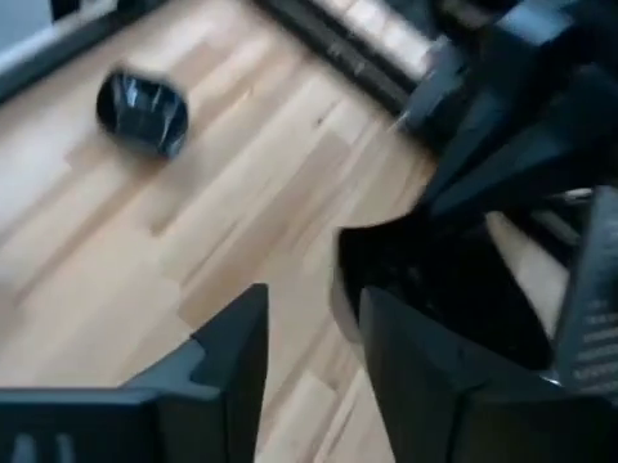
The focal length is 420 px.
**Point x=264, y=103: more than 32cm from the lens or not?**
yes

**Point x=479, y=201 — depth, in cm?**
16.3cm

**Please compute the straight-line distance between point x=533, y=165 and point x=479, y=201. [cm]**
2.2cm

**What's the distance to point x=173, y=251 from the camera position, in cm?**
37.2cm

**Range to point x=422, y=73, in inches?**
23.4in

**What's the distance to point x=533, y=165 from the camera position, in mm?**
153mm

